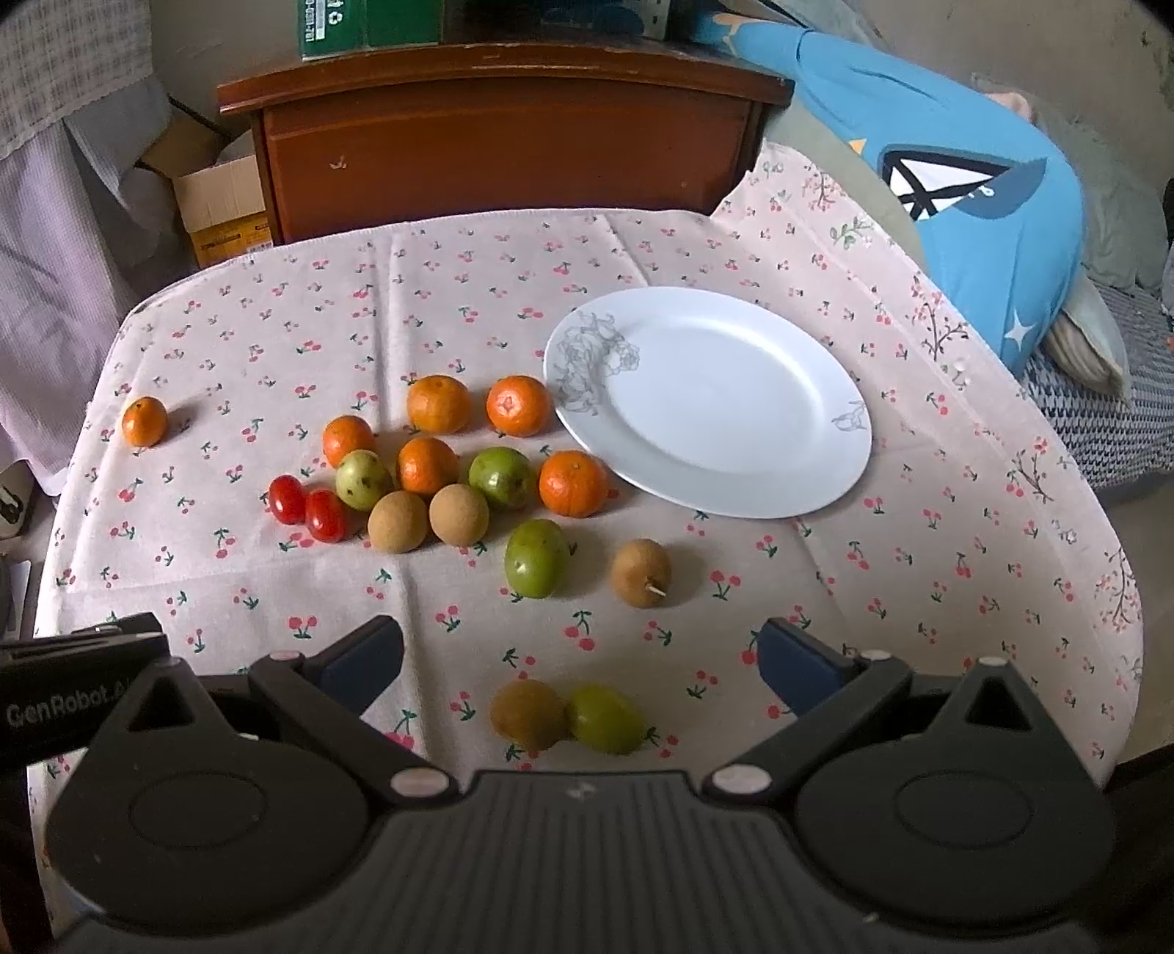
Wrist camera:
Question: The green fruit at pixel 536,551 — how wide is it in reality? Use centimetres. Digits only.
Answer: 2.7

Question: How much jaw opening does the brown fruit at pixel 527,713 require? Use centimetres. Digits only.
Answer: 2.8

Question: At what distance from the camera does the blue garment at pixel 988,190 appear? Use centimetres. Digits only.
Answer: 23.2

